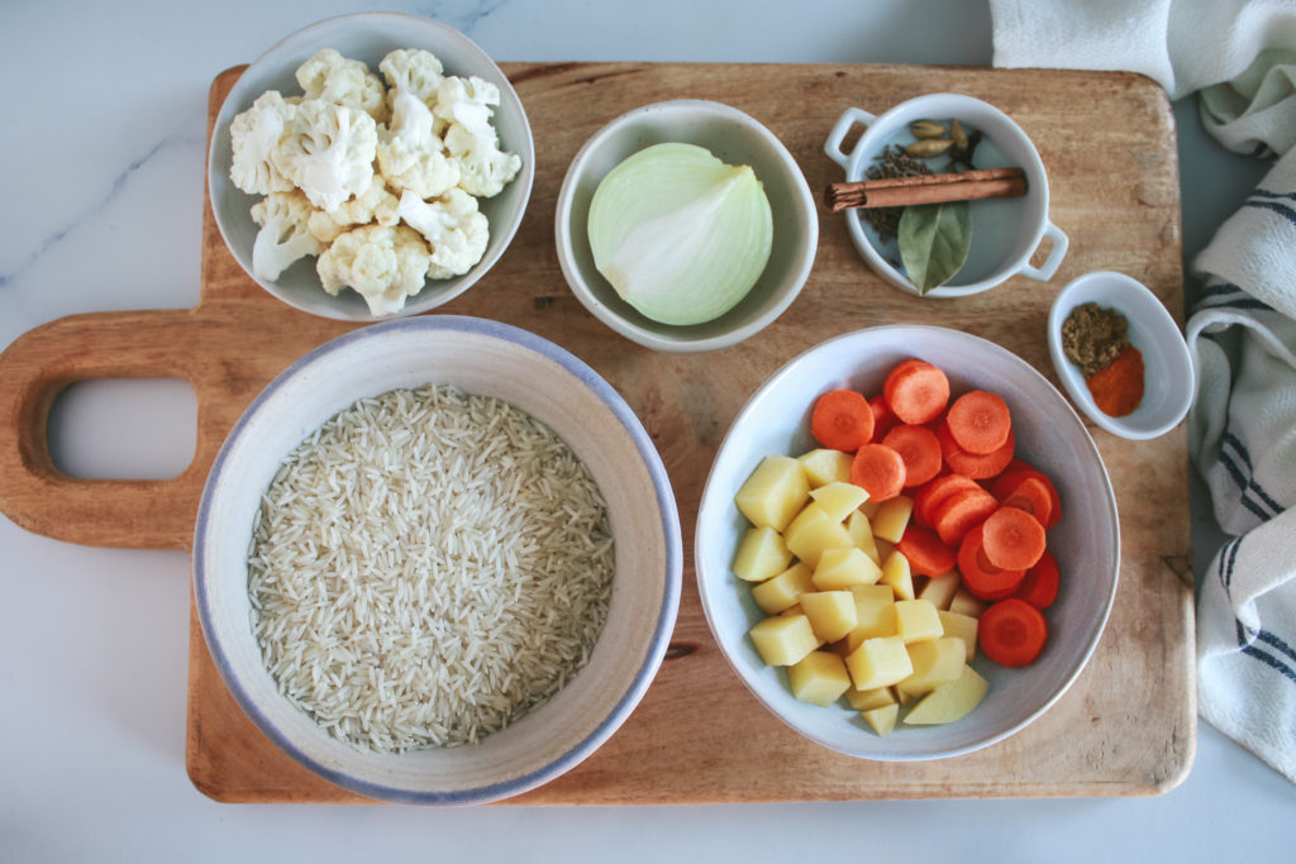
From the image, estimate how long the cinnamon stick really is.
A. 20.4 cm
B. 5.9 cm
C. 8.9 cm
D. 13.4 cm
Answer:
C.
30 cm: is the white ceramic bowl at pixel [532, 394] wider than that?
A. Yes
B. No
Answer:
B.
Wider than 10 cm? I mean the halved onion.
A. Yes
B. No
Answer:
B.
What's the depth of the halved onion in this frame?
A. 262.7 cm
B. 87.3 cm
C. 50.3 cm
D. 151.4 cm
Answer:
C.
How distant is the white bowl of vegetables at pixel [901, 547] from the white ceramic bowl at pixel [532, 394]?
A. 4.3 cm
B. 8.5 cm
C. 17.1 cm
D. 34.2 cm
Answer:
C.
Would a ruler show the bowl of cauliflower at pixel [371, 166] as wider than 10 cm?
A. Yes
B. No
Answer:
A.
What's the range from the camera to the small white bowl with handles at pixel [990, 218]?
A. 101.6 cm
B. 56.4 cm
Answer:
B.
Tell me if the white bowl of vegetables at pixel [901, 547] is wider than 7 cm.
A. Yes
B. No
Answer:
A.
